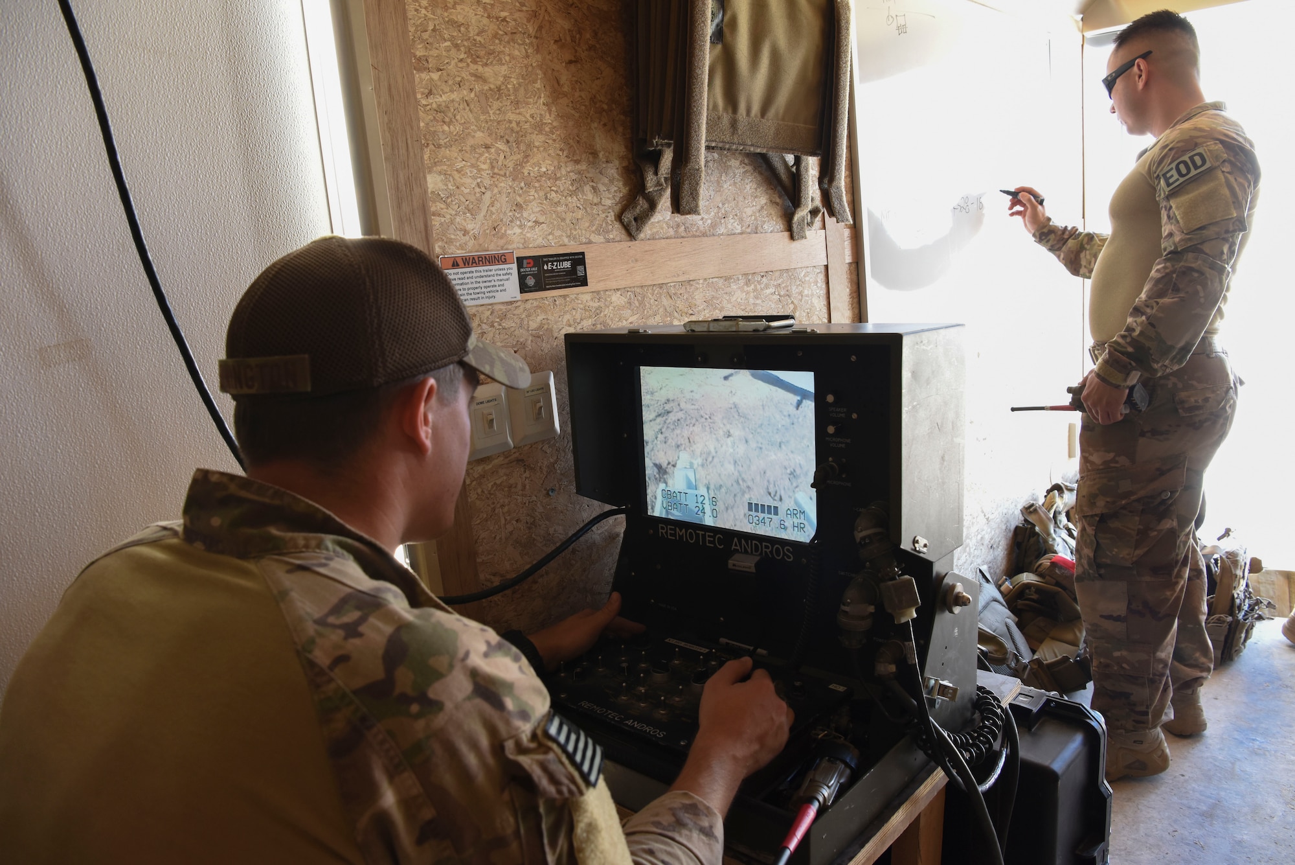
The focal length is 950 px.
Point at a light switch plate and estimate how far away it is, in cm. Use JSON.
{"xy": [489, 421], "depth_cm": 139.1}
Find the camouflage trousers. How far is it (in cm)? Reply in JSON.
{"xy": [1150, 542], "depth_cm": 198.7}
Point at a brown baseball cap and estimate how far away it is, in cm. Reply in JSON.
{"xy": [352, 322], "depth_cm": 81.7}
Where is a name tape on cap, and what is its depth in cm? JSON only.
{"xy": [265, 374], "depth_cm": 81.2}
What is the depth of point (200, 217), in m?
1.150
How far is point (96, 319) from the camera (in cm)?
107.9
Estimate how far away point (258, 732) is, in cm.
70.2
